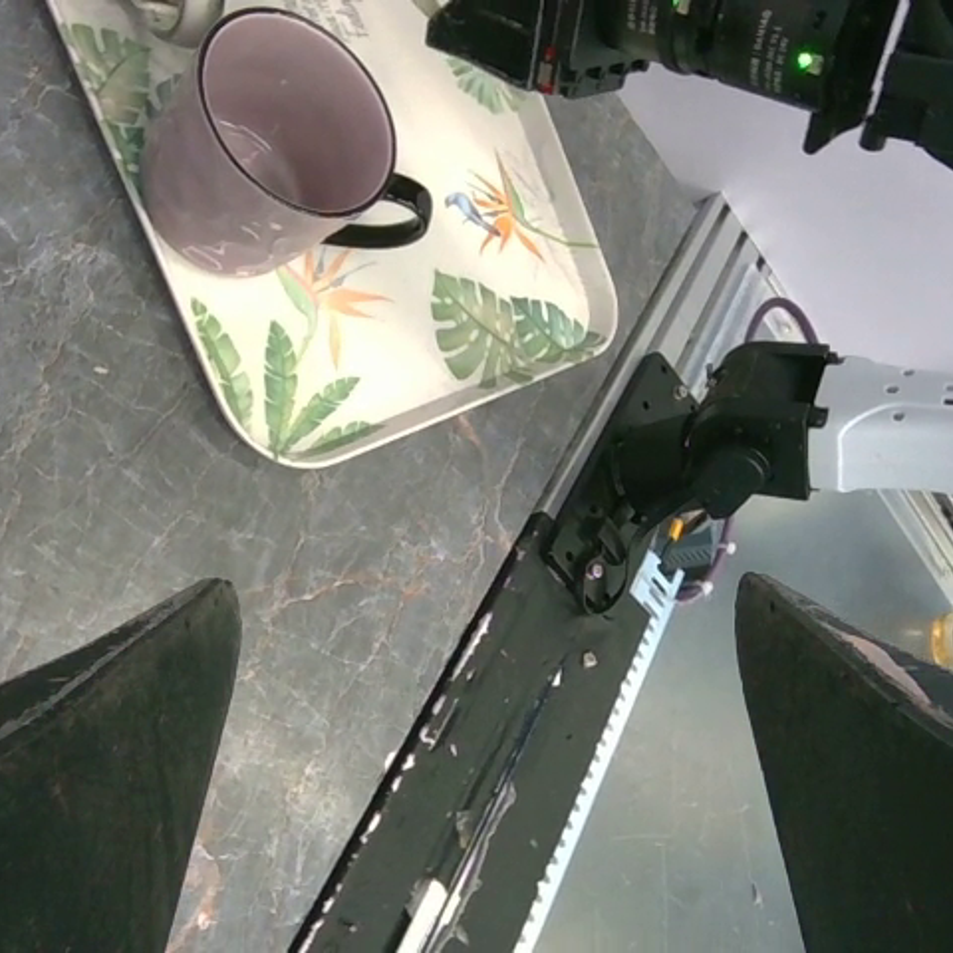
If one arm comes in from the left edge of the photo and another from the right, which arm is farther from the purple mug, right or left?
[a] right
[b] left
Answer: a
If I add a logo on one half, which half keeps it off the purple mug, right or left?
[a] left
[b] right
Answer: b
